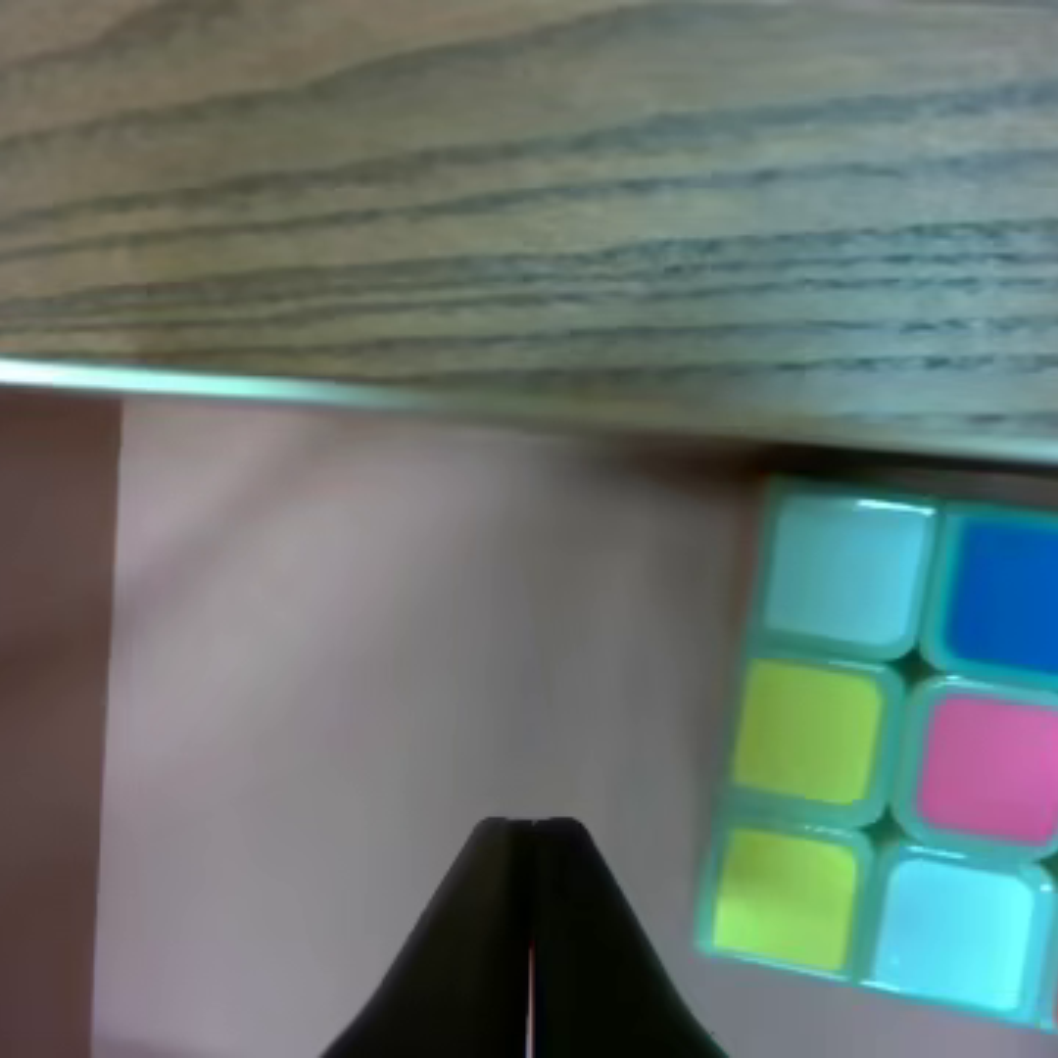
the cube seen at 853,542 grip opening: 2 cm.
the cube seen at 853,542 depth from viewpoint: 11 cm.
